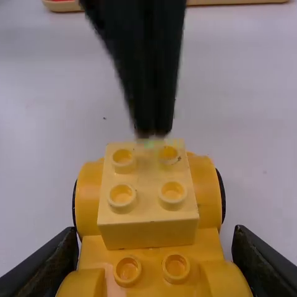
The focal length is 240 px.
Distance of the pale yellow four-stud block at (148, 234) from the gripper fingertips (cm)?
1.8
